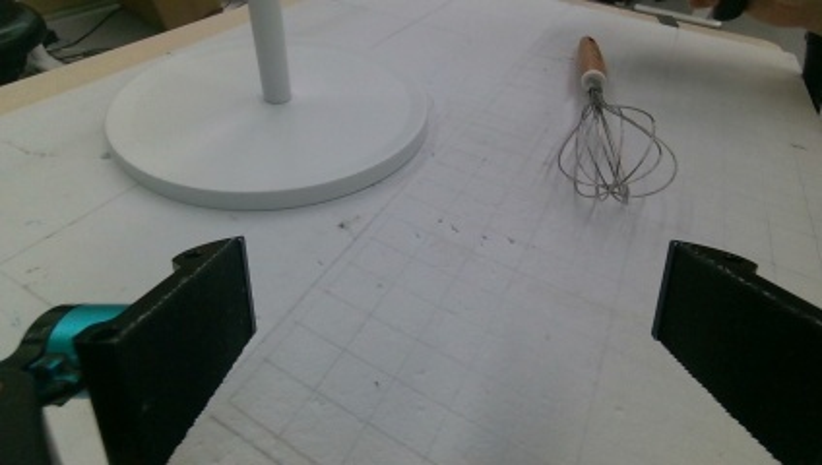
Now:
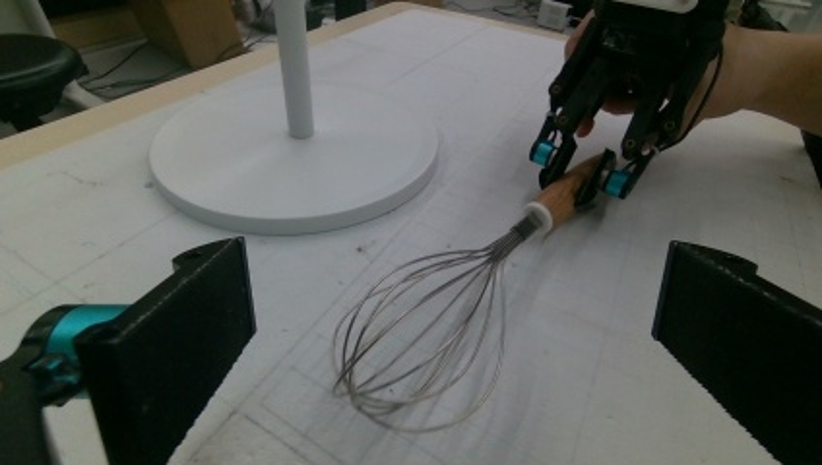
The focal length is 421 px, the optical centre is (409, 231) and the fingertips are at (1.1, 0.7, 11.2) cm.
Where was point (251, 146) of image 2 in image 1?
[220, 112]
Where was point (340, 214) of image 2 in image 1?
[319, 186]
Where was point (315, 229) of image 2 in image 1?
[292, 203]
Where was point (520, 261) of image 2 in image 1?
[518, 237]
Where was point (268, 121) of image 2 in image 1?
[239, 85]
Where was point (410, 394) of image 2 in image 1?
[398, 387]
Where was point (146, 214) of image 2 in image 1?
[101, 188]
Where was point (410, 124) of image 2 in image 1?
[396, 88]
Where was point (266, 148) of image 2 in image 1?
[238, 115]
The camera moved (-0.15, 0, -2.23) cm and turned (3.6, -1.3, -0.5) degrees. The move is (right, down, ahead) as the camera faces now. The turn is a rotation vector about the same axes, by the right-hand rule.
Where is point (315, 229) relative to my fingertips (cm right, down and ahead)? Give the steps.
Same point in image 1: (292, 203)
Lens distortion: small
With the camera's turn undone = (292, 203) rotated by (-3.6, 1.3, 0.5) degrees = (303, 229)
Shift in x = 303 - 315 = -12 px
Pixels from centre = 303 - 409 = -106 px
Depth = (focal length · move right - pixels from centre · move ahead) / shift = (421 · (-0.15) - (-106) · (-2.23)) / (-12) = (-63.15 - 236.38) / (-12) = -299.53 / (-12) = 25.0 cm
Right of the camera = (x - centre x) · depth / focal length = (315 - 409) · 25.0 / 421 = -5.6 cm
Down from the camera = (y - centre y) · depth / focal length = (229 - 231) · 25.0 / 421 = -0.1 cm
Offset = (right, down, depth) - fingertips = (-5.6, -0.1, 25.0) - (1.1, 0.7, 11.2) = (-6.7, -0.8, 13.8) cm
Between the fingers? no
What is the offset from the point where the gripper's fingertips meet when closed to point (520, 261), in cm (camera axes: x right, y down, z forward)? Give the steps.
Same point in image 1: (518, 237)
Lens distortion: small
With the camera's turn undone = (518, 237) rotated by (-3.6, 1.3, 0.5) degrees = (528, 265)
Shift in x = 528 - 520 = 8 px, too small to triangulate
Depth by eye ≈ 24.3 cm
Right of the camera = (x - centre x) · depth / focal length = (520 - 409) · 24.3 / 421 = 6.4 cm
Down from the camera = (y - centre y) · depth / focal length = (261 - 231) · 24.3 / 421 = 1.7 cm
Offset = (right, down, depth) - fingertips = (6.4, 1.7, 24.3) - (1.1, 0.7, 11.2) = (5.3, 1.0, 13.1) cm
Between the fingers? no
